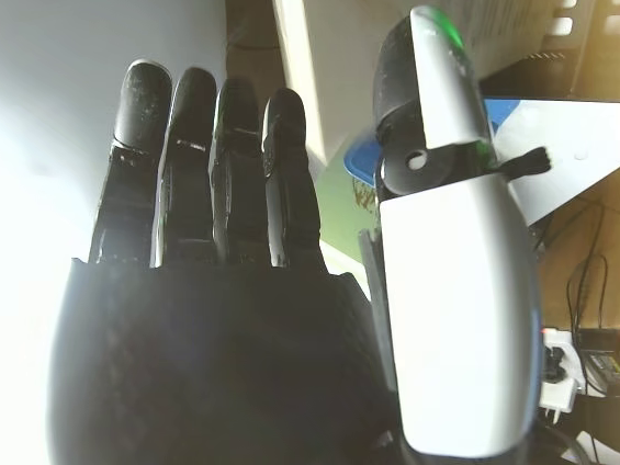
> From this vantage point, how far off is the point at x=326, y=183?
39.6 cm
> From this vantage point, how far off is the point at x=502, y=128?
42.5 cm
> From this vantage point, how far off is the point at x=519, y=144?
43.8 cm
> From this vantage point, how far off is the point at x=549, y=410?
76.7 cm
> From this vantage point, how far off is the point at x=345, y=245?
38.5 cm
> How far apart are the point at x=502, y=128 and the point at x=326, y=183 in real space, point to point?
22.7 cm
